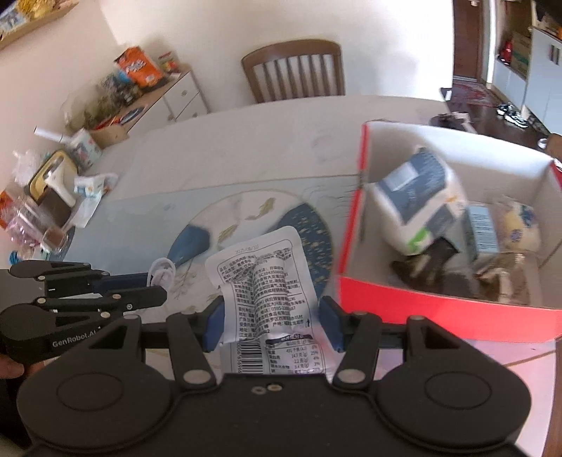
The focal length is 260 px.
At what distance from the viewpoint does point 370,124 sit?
0.921 ft

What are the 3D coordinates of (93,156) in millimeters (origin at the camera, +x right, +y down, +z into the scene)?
(-647, -300, 737)

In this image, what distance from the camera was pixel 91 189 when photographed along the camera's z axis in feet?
1.671

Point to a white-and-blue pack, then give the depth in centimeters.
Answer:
[417,197], 22.3 centimeters

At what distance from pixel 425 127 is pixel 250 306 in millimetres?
281

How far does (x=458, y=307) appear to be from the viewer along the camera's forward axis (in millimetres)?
155

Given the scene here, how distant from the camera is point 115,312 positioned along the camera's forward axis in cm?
15.0

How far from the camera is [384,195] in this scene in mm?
219

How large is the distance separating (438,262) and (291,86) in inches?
46.57

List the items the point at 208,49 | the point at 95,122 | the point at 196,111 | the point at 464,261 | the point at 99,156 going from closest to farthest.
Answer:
the point at 464,261
the point at 99,156
the point at 95,122
the point at 208,49
the point at 196,111

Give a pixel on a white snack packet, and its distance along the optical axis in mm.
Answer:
(261, 291), 147 mm

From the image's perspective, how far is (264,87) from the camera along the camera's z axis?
1129 millimetres

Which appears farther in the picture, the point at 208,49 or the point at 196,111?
the point at 196,111

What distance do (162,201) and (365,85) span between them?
3.653 feet

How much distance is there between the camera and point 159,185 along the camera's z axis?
0.511 metres

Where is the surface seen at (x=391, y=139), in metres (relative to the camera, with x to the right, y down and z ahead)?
(0.145, -0.125, 0.287)

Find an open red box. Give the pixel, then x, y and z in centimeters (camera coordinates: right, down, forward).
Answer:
[435,312], at (12.8, 5.8, 17.6)

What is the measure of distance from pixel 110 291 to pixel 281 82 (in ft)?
4.097

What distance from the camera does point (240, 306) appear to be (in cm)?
14.6

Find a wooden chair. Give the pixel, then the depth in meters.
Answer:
(293, 70), 1.050 meters

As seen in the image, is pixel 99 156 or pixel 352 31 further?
pixel 352 31
